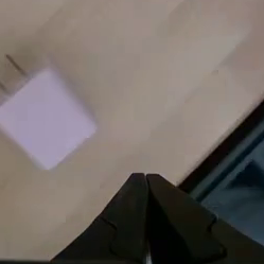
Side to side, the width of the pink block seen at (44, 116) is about 3.7 cm.
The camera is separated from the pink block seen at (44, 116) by 17.0 cm.
